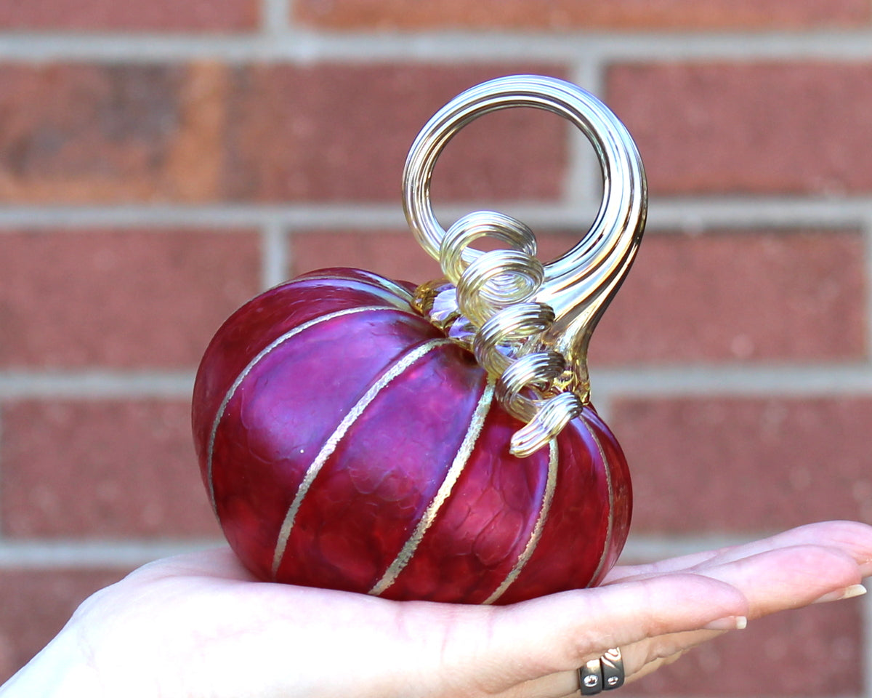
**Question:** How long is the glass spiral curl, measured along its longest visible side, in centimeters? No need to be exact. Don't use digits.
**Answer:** five centimetres

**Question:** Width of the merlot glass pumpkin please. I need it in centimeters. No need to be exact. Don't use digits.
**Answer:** ten centimetres

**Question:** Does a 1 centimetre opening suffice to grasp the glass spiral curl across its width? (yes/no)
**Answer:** no

